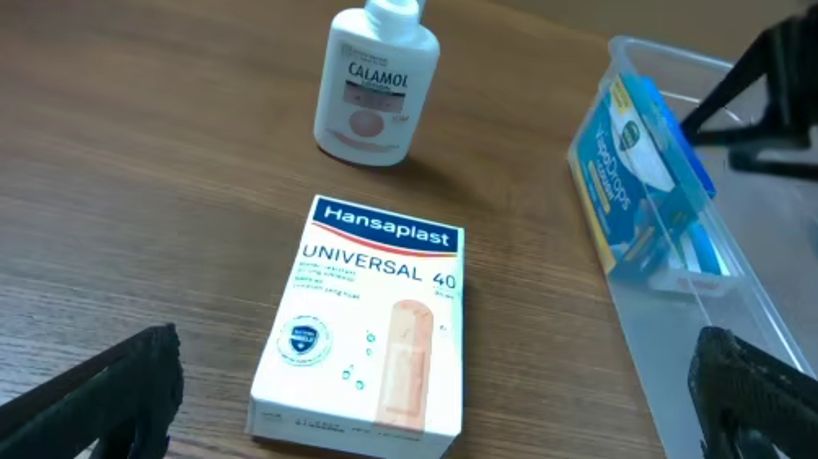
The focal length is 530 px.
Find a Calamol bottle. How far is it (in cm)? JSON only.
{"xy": [370, 69], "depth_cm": 29.5}
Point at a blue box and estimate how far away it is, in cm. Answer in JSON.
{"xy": [637, 191], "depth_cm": 31.9}
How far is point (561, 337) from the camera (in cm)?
29.3
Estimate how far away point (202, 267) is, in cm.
26.4
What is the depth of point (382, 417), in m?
0.20
